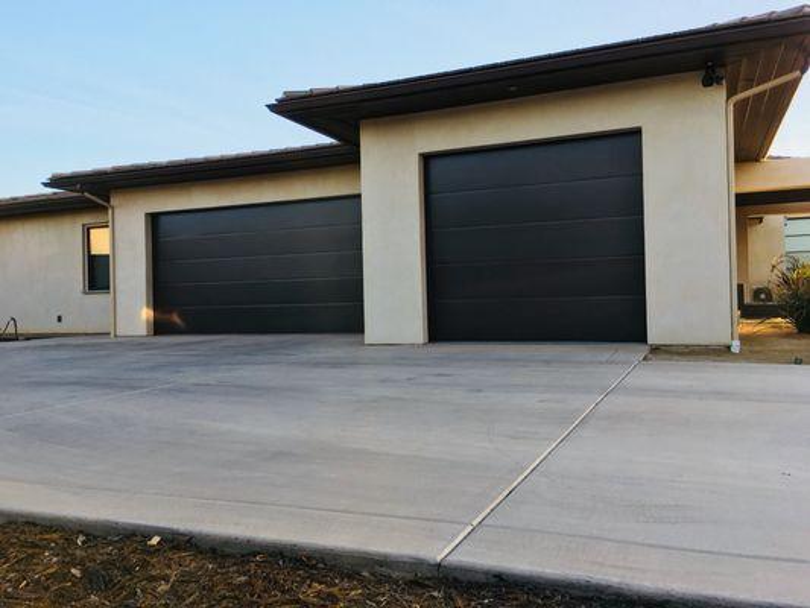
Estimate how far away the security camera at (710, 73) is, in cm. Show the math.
Opposite edges: (710, 62), (710, 87)
True size ≈ 33.0 cm
Apparent size = 87 - 62 = 25 px
Focal length ≈ 660 px
Distance from the camera = focal length × true size / apparent size = 660 × 33.0 / 25 = 871.2 cm
